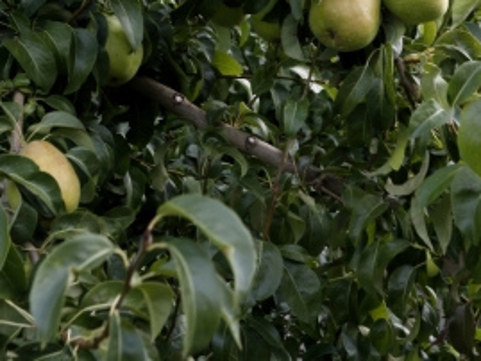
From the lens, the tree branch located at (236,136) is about 5.5 feet away.
